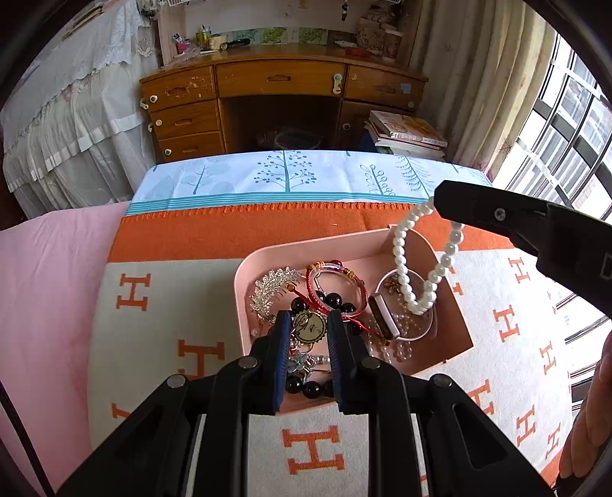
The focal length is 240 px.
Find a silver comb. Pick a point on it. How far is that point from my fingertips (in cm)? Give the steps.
Where the fingertips would meet: pixel (303, 320), depth ≈ 13.1 cm
Silver comb: pixel (274, 285), depth ≈ 20.2 cm
Ahead = object depth − fingertip depth = 20.2 − 13.1 = 7.1 cm
Right of the fingertips ≈ -2.6 cm
Down from the fingertips ≈ -1.2 cm
Distance = √(ahead² + right² + down²) = √(7.1² + (-2.6)² + (-1.2)²) = 7.7 cm
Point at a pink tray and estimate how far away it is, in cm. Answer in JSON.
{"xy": [451, 344], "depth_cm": 16.6}
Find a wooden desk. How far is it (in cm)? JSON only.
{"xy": [283, 88], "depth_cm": 71.9}
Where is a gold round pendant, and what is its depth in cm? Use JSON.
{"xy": [309, 327], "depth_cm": 11.9}
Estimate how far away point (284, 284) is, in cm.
20.4
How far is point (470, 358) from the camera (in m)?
0.184
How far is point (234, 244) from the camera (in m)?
0.242
